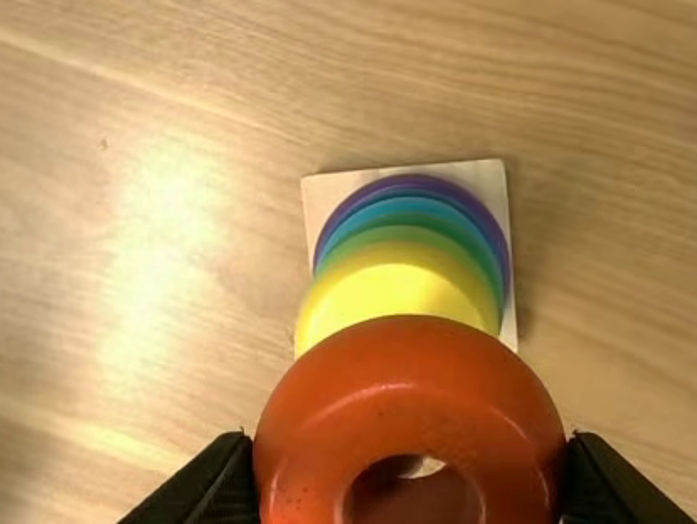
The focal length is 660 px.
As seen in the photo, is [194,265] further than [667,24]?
Yes

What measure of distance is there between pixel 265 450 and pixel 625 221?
0.757ft

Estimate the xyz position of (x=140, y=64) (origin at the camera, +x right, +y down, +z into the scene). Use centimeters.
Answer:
(-9.0, -8.6, 28.8)

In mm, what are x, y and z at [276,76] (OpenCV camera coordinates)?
(-30, -80, 282)

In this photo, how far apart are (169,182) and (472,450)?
23.8 centimetres

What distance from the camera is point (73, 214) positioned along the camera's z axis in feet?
0.998

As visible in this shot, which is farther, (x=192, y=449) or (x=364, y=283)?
(x=192, y=449)

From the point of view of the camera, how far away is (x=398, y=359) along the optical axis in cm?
8.8

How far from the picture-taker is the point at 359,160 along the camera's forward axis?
28.5 centimetres

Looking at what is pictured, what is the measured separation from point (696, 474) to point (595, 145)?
0.161 m

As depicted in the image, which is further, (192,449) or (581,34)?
(192,449)

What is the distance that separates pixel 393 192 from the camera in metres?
0.227

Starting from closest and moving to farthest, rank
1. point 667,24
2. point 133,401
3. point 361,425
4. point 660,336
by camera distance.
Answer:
point 361,425, point 667,24, point 660,336, point 133,401

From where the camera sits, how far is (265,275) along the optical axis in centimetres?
29.9

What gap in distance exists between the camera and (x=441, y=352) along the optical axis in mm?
88

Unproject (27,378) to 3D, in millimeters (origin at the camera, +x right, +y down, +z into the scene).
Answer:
(-148, 54, 321)

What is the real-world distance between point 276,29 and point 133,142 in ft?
0.264

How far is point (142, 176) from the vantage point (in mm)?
297

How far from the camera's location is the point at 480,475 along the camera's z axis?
0.288ft

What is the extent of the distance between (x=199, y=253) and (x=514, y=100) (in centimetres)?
15.4

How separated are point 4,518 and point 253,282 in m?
0.172

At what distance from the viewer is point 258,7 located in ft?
0.911

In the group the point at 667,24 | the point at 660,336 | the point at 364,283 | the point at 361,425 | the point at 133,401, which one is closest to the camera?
the point at 361,425
